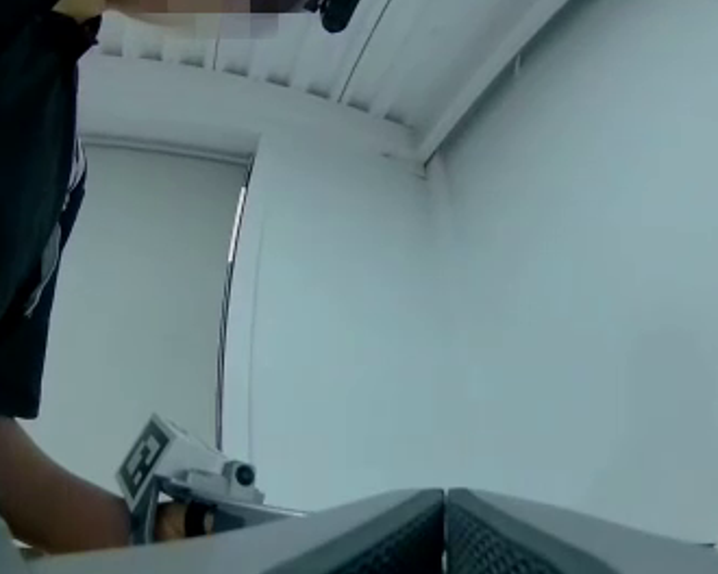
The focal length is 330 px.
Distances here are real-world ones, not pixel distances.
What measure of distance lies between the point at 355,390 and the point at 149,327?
3.144 ft

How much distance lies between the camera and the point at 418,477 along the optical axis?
1235 millimetres

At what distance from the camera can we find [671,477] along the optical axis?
537mm

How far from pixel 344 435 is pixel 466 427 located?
1.939 feet

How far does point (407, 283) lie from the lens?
1656 millimetres

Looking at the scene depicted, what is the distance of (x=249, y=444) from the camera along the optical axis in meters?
1.115

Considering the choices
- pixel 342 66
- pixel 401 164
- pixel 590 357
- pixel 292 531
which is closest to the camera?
pixel 292 531

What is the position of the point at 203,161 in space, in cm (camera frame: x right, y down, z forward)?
(-86.6, -68.8, 177.9)

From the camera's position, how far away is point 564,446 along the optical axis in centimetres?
89.4

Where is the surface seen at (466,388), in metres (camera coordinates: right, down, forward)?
(0.503, 0.481, 1.444)

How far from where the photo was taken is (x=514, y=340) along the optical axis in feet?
4.015

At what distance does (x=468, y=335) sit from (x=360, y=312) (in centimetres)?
53.5

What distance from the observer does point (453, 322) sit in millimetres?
1629

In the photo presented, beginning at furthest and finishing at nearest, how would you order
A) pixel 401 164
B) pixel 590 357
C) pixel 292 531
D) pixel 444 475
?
pixel 401 164 > pixel 444 475 > pixel 590 357 > pixel 292 531

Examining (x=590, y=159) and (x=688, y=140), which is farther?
(x=590, y=159)

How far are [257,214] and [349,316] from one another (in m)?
0.630

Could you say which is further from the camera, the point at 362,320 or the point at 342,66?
the point at 342,66

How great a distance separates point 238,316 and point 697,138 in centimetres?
171.8

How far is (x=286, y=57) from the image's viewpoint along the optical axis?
1643 mm

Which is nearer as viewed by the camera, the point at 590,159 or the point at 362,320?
the point at 590,159

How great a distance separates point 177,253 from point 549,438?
180.4 centimetres

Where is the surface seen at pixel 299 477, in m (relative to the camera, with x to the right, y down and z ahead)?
(-0.249, 0.693, 1.115)

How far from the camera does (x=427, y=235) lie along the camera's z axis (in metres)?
1.849
